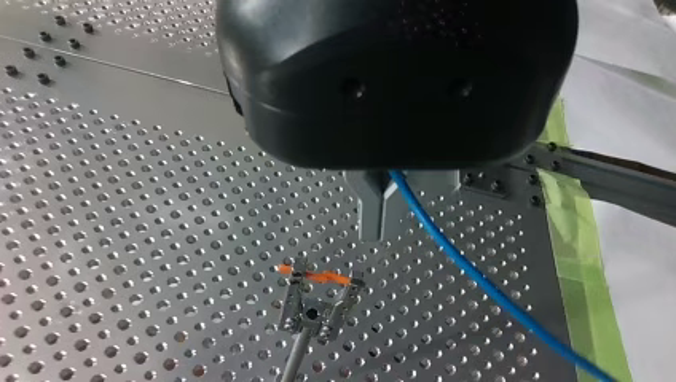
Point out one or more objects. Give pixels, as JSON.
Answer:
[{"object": "orange-tabbed fork clip", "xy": [318, 279]}, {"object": "blue cable", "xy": [477, 280]}]

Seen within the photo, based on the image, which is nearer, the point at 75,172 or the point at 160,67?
the point at 75,172

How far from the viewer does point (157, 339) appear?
13.41 inches

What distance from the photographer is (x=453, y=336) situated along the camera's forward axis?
38.9 cm

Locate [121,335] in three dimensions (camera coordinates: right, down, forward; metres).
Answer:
(-0.154, 0.090, 0.338)

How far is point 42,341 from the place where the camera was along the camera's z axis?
1.066ft

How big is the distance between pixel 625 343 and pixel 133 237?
0.422m

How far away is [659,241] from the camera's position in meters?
0.502

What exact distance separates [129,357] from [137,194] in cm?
14.0

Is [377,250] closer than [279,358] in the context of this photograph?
No

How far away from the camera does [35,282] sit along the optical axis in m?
0.348

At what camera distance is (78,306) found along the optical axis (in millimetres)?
344

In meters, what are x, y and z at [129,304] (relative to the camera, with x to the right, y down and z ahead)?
(-0.155, 0.072, 0.352)

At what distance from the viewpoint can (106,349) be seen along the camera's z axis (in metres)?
0.331

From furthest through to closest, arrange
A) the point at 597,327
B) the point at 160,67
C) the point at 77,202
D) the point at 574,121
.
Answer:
the point at 574,121, the point at 160,67, the point at 597,327, the point at 77,202

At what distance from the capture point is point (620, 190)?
546 millimetres

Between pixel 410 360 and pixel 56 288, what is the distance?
26.4 centimetres

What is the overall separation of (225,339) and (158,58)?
32.3 centimetres
